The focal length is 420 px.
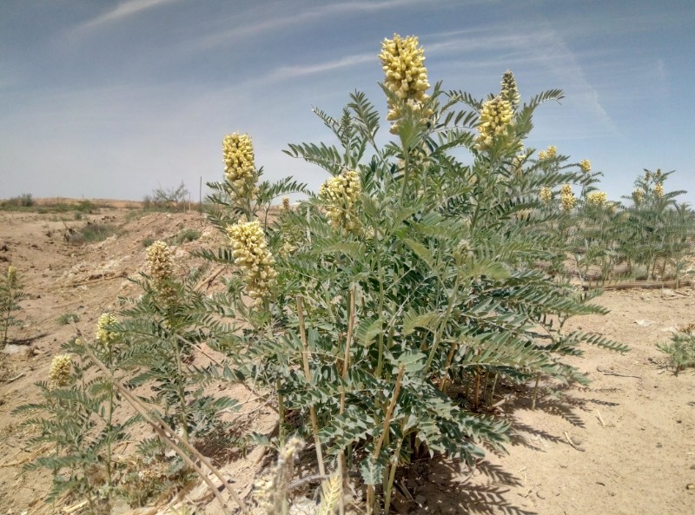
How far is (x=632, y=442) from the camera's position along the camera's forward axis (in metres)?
2.74

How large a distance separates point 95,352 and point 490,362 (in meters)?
3.58

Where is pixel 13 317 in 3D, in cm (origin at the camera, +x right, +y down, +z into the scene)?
(-724, 130, 910)

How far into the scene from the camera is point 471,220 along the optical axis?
100 inches

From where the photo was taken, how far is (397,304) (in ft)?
6.97

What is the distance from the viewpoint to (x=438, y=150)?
2293mm

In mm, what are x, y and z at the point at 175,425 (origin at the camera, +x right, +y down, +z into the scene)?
(-1395, 1370, 3414)

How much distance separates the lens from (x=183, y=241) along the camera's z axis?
12.0 meters

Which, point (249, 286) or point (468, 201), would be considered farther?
point (468, 201)

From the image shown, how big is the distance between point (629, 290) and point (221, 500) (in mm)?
7308

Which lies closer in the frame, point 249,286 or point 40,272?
point 249,286

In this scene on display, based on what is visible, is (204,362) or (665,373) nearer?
(665,373)

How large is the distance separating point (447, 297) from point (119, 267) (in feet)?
40.6

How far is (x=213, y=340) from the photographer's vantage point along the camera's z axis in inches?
112

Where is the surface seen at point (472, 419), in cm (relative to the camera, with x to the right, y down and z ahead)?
(55, 72, 186)

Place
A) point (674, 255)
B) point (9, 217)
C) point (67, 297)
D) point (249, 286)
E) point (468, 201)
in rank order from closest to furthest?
point (249, 286) → point (468, 201) → point (674, 255) → point (67, 297) → point (9, 217)

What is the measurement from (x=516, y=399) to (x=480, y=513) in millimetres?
1318

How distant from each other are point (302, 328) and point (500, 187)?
5.41ft

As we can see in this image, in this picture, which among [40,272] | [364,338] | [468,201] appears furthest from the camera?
[40,272]

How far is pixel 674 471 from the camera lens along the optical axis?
245cm

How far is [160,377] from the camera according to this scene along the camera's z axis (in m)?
3.29

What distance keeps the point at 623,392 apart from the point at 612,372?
405 millimetres

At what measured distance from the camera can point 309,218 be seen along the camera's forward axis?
2.28 m
